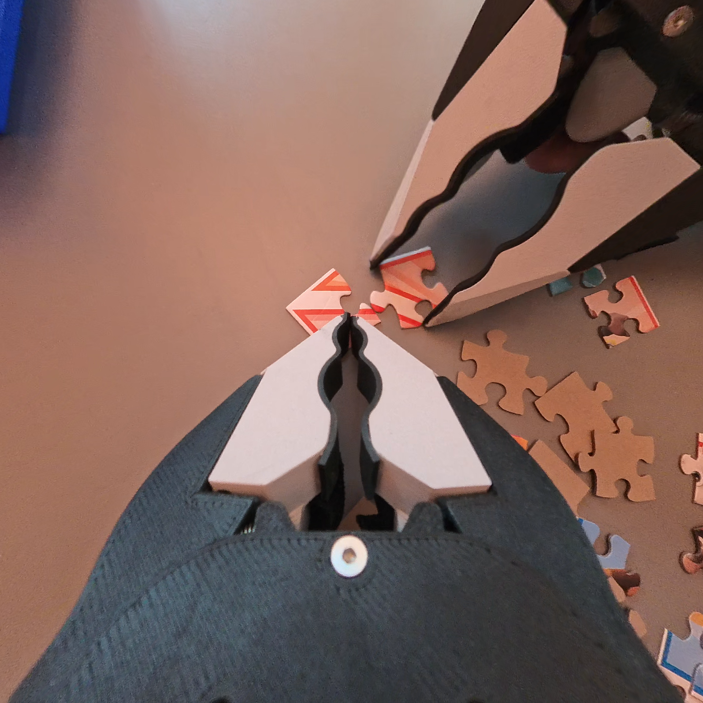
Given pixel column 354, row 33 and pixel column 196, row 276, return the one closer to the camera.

pixel column 196, row 276

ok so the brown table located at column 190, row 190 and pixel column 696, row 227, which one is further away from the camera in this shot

pixel column 696, row 227

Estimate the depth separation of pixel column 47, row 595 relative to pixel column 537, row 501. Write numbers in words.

six centimetres

